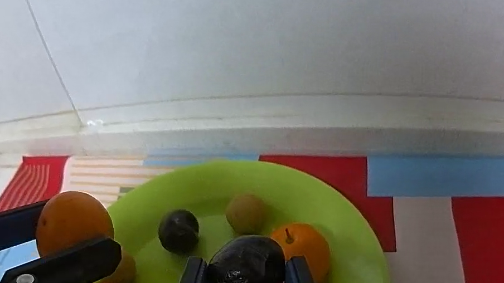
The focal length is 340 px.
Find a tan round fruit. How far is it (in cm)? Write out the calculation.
Position in the image: (245, 212)
Endpoints: (225, 215), (267, 212)
Apparent size = sqrt((267 - 225)^2 + (215 - 212)^2) = 42 px
Real size: about 2.9 cm
Depth = focal length * real size / apparent size = 340 * 2.9 / 42 = 23.5 cm
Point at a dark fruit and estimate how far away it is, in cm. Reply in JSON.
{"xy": [245, 272], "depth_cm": 10.6}
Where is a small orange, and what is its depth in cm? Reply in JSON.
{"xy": [72, 217], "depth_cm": 14.0}
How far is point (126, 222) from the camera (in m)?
0.25
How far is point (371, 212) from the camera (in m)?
0.23
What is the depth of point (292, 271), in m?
0.10
